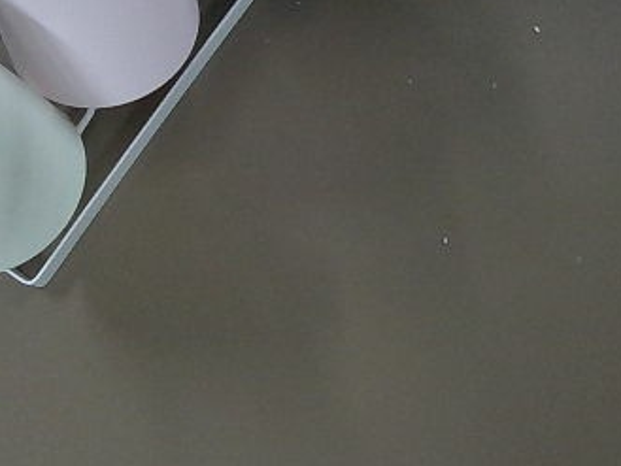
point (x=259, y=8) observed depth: 42.7 centimetres.
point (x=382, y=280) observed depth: 40.3 centimetres.
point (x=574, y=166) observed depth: 40.7 centimetres.
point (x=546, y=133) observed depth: 41.0 centimetres.
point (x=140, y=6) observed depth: 30.1 centimetres.
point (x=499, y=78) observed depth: 41.5 centimetres.
